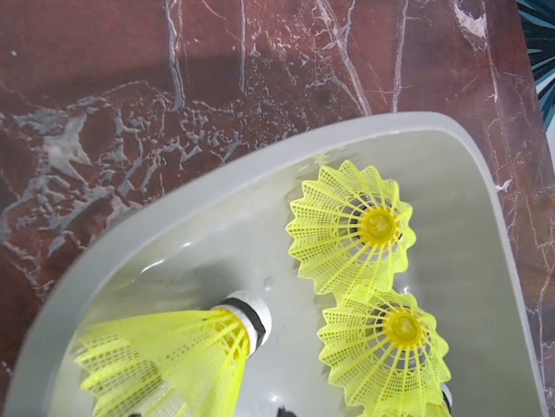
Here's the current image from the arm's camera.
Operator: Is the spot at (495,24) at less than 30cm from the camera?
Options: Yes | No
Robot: No
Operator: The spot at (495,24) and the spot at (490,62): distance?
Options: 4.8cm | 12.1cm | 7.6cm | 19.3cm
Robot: 4.8cm
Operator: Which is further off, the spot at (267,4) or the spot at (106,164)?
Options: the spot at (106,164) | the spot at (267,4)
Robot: the spot at (267,4)
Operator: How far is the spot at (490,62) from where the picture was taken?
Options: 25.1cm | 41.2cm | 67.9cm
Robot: 41.2cm
